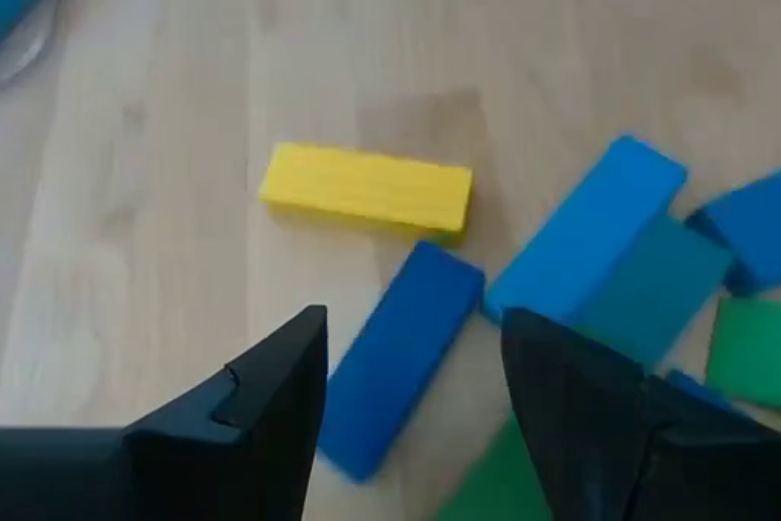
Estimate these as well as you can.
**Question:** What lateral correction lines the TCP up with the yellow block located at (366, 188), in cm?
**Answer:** 1.1cm to the left

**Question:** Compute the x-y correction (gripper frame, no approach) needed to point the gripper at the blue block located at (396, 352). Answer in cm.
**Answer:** 0.2cm to the left; 2.4cm down

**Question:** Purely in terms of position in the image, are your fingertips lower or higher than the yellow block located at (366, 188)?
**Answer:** lower

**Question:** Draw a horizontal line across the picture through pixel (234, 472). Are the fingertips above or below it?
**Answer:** above

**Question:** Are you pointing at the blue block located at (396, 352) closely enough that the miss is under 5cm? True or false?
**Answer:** true

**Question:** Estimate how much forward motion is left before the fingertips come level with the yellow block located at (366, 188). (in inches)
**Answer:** 2.8in

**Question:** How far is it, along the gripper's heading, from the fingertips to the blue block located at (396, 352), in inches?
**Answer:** 1.3in

